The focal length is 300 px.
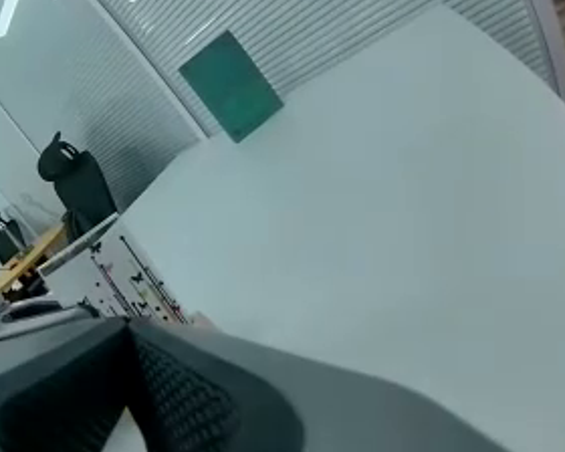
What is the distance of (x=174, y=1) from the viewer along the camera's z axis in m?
0.78

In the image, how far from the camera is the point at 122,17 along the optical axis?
0.83m

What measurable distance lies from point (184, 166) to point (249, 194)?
52.9 cm

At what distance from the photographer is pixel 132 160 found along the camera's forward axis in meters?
1.32

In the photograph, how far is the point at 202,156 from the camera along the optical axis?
939mm

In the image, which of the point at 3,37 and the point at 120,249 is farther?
the point at 3,37

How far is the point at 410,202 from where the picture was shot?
1.061ft

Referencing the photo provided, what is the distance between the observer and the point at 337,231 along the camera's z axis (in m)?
0.35

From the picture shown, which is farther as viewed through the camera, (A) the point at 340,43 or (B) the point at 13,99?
(B) the point at 13,99

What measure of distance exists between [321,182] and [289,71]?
61.5cm

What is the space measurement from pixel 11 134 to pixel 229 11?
1758 mm

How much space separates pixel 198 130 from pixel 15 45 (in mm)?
1128

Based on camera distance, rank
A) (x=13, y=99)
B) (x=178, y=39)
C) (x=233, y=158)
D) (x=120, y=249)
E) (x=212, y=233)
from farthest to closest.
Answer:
(x=13, y=99)
(x=178, y=39)
(x=233, y=158)
(x=212, y=233)
(x=120, y=249)

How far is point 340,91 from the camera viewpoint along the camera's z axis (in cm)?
66.3

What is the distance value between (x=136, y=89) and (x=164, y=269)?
0.91 meters

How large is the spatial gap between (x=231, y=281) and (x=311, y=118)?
0.41 m

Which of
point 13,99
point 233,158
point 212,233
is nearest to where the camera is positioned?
point 212,233

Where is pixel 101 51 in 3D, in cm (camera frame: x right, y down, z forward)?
(-66.6, -70.6, 93.5)

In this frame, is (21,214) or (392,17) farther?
(21,214)

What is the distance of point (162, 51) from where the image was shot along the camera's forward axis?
0.91 metres

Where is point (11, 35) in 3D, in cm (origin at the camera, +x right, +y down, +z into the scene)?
(-126.5, -96.8, 90.0)

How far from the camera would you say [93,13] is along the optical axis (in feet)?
2.70

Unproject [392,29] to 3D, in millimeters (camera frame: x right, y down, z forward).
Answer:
(334, -494, 771)
